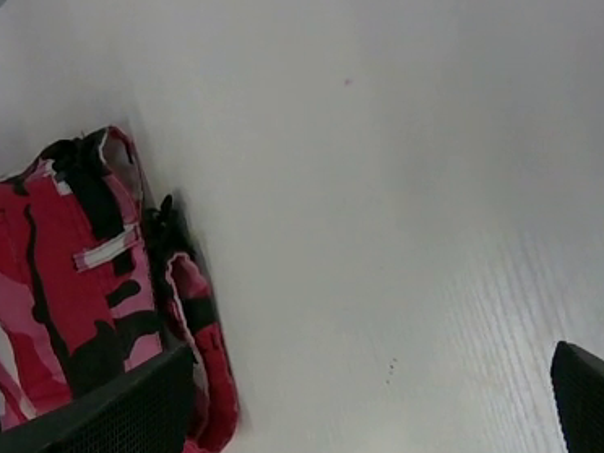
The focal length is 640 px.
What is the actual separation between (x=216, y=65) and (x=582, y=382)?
0.257m

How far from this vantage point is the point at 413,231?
0.268 m

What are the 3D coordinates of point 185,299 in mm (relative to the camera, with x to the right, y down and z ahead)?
(-63, 40, 355)

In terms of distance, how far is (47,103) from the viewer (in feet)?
1.410

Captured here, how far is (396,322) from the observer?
0.916 ft

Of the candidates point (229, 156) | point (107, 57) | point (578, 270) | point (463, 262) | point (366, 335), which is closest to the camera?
point (578, 270)

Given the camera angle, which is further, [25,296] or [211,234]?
[25,296]

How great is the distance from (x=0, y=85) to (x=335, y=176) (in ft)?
0.942

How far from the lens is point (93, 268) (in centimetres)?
38.4

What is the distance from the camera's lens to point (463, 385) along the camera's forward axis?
0.261m

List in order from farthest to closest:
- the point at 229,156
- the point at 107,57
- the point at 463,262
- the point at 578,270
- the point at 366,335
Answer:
the point at 107,57, the point at 229,156, the point at 366,335, the point at 463,262, the point at 578,270

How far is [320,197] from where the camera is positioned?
29.8 cm

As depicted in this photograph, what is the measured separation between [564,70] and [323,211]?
4.86 inches

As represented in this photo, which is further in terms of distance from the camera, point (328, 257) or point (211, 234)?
point (211, 234)

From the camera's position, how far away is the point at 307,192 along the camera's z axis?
303 mm

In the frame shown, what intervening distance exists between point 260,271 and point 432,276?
10.0cm

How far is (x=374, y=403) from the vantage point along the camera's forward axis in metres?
0.293

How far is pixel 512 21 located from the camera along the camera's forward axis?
0.760 ft

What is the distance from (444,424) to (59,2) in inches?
13.09

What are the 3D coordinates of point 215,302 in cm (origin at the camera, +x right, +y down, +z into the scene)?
(-4.7, 4.2, 35.4)

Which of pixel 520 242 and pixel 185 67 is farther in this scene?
pixel 185 67

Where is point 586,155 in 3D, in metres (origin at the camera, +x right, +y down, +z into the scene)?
(0.102, -0.026, 0.219)

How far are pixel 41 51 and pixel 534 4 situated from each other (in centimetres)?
31.9
